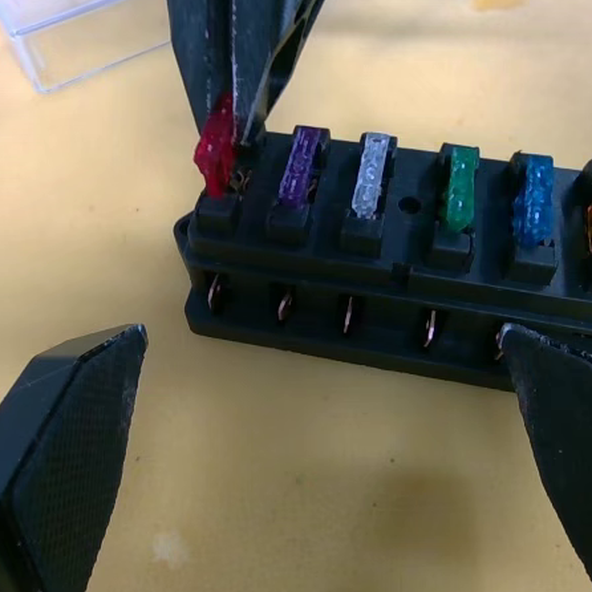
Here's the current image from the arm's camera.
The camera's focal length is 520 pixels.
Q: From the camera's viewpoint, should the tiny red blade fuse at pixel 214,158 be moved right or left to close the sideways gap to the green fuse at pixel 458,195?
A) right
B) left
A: A
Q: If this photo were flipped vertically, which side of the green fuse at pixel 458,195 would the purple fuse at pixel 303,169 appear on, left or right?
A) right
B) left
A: B
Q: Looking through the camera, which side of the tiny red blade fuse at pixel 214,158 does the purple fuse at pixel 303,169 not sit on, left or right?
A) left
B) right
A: A
